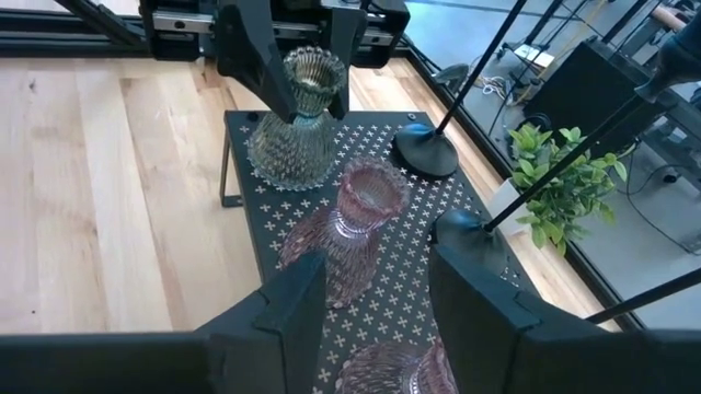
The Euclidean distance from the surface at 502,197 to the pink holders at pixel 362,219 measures 0.4 meters.
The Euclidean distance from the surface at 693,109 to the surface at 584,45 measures 0.7 meters.
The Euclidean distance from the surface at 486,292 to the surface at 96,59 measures 0.6 meters.
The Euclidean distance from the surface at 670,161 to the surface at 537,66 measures 1.1 meters.
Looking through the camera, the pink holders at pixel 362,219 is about 0.2 meters away.
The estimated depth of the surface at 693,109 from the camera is 2.1 meters.
